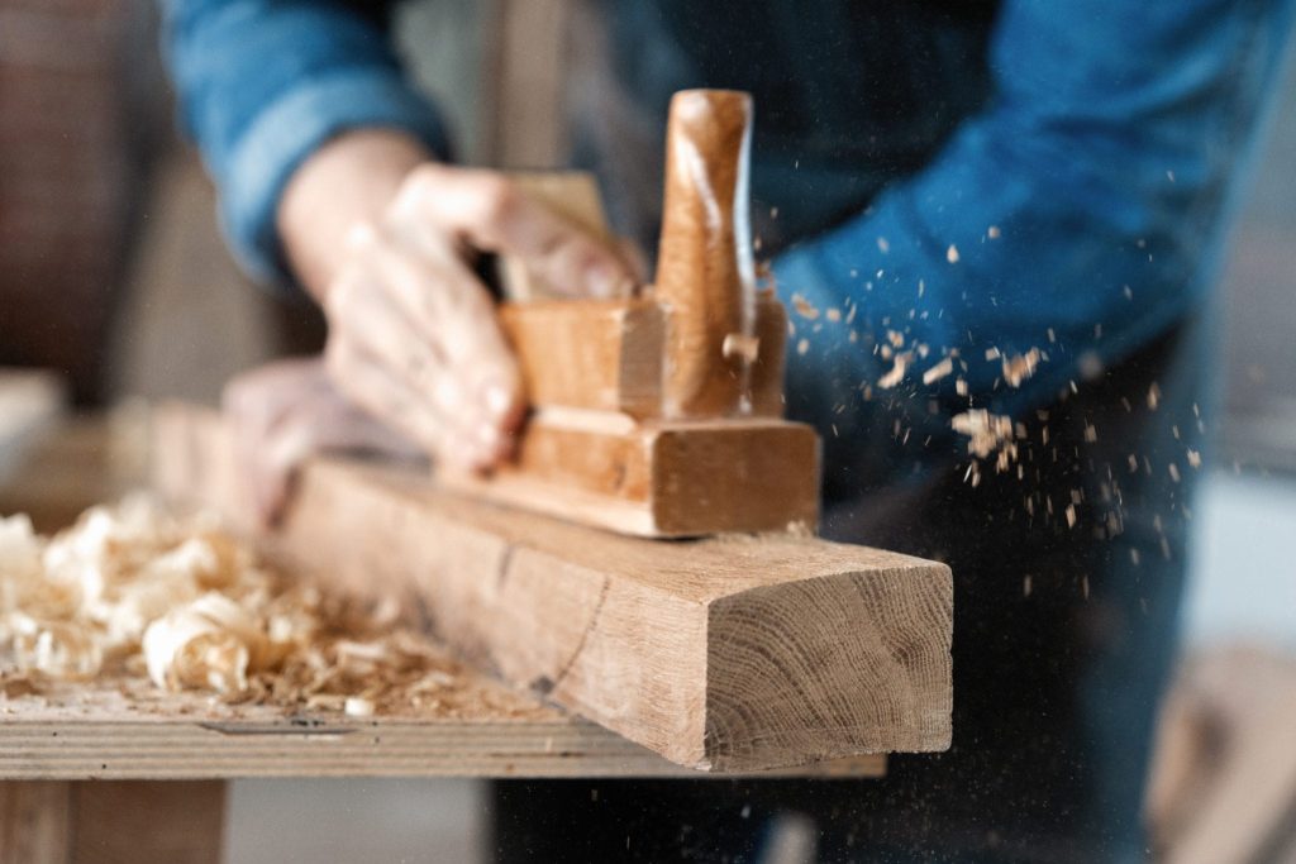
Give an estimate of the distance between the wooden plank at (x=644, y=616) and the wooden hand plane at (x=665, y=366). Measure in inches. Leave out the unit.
5.4
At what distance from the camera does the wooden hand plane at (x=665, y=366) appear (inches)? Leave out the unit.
33.8
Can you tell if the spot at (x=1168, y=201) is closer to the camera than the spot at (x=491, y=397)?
Yes
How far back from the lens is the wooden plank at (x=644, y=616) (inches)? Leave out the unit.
29.9
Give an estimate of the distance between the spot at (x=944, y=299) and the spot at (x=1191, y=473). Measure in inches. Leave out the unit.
4.4
